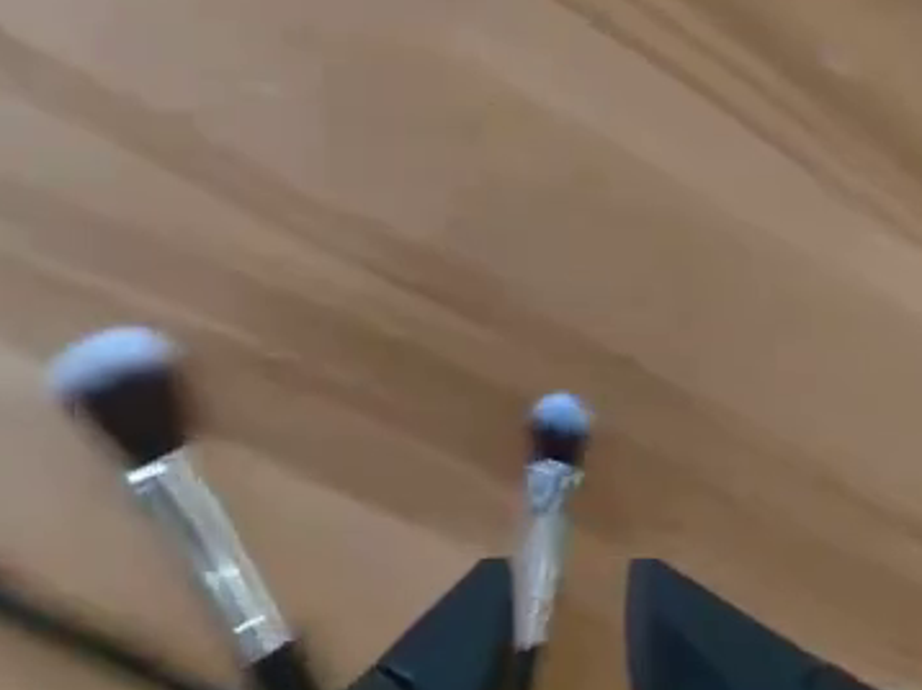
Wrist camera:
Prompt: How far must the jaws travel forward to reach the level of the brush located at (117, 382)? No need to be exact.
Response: 6 cm ahead.

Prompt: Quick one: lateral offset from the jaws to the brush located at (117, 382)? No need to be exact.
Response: I'd say 9 cm left.

